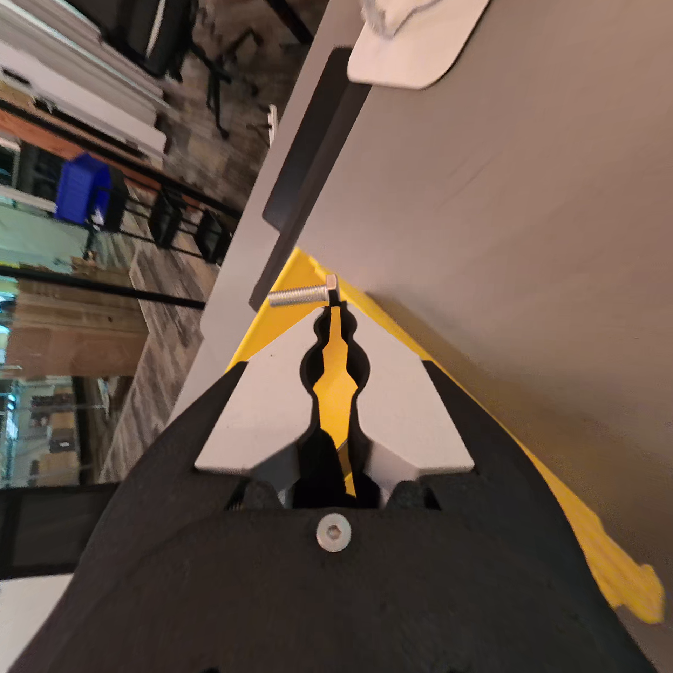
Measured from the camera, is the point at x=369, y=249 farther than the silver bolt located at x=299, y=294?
yes
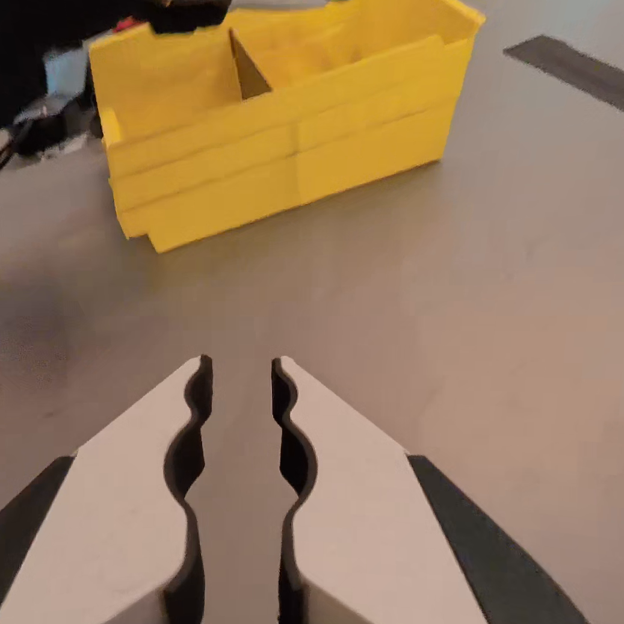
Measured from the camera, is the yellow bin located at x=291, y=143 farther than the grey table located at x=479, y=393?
yes
